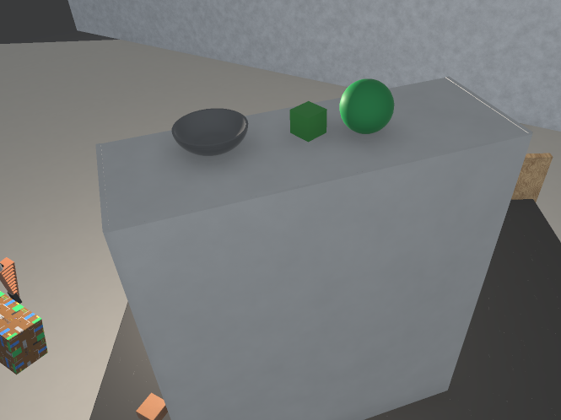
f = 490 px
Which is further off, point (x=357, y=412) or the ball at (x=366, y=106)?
point (x=357, y=412)

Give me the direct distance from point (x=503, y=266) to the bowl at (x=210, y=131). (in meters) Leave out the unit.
0.916

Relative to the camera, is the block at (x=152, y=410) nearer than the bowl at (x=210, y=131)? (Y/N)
N

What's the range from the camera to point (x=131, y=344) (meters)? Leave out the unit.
1.084

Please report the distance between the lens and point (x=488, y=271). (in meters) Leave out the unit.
1.214

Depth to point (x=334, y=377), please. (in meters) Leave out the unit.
0.798

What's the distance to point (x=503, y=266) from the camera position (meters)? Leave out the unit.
1.228

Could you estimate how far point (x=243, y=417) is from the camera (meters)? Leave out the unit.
0.782

